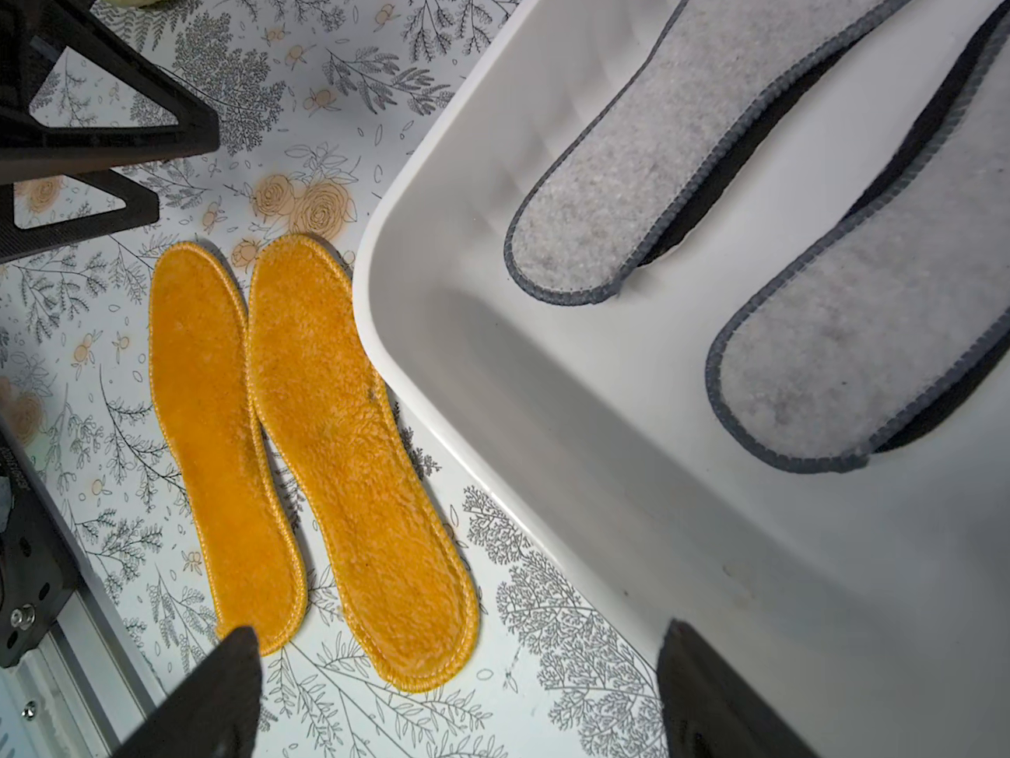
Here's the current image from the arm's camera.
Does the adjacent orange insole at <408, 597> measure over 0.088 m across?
Nope

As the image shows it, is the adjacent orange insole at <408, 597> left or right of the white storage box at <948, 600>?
Left

